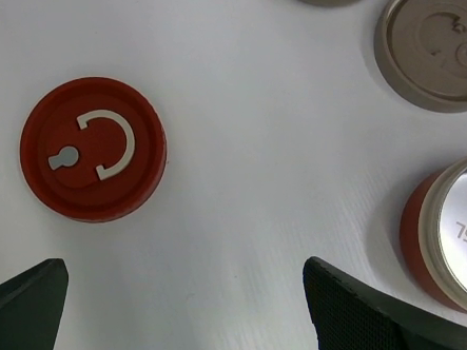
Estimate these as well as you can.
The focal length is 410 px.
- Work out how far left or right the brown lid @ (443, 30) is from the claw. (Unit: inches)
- Roughly 8.2 inches right for the brown lid @ (443, 30).
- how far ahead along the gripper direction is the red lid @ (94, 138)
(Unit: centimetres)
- I'd say 17.1 centimetres.
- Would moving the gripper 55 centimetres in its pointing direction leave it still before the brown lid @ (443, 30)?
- No
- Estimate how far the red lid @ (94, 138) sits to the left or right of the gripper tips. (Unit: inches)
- 2.7 inches left, approximately.
